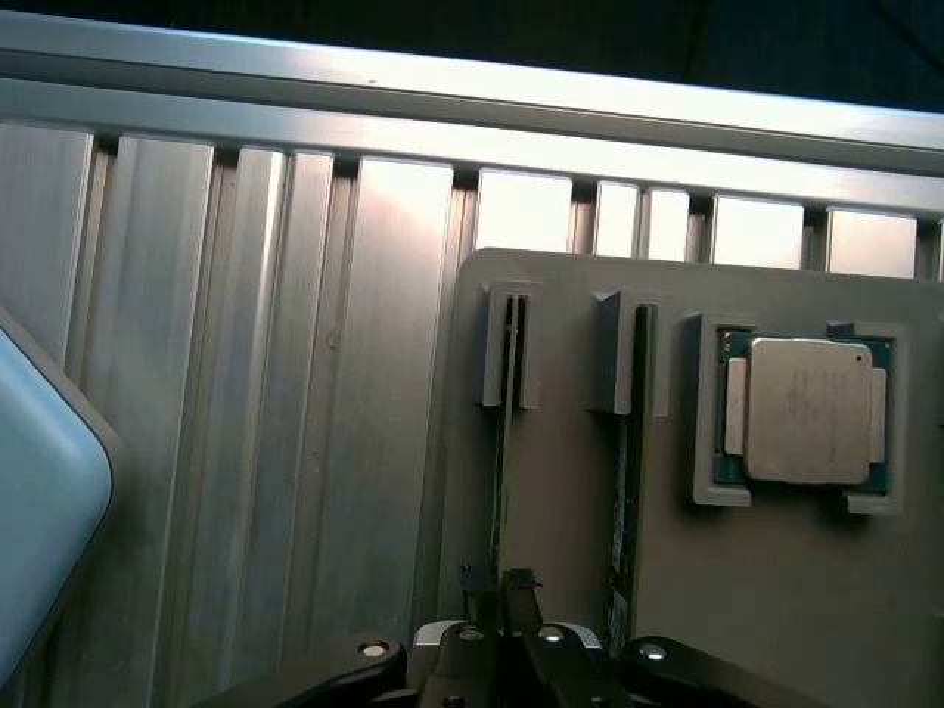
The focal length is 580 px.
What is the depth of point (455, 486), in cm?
18.3
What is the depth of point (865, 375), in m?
0.170
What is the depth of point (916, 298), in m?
0.188
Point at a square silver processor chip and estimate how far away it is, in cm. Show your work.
Position in the image: (807, 384)
Edges: (806, 483), (811, 340)
Size in the image = √((811 - 806)² + (483 - 340)²) = 143 px
Real size ≈ 4.2 cm
Depth = focal length · real size / size in the image = 580 · 4.2 / 143 = 17.0 cm
